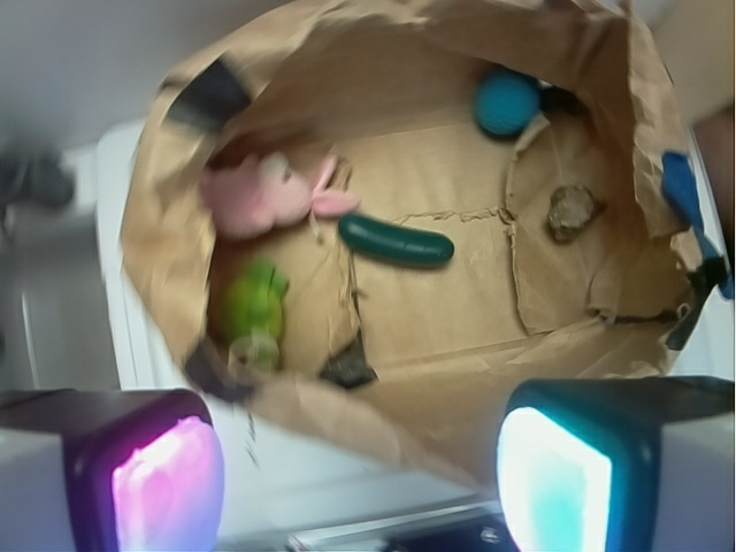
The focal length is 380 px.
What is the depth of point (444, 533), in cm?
23.9
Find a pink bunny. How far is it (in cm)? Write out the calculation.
Pixel: (251, 198)
Endpoints: (269, 155), (287, 225)
Apparent size = √((287 − 269)² + (225 − 155)²) = 72 px
Actual size ≈ 4.3 cm
Depth = focal length × actual size / apparent size = 380 × 4.3 / 72 = 22.7 cm
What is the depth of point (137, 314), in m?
0.259
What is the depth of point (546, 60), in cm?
19.6
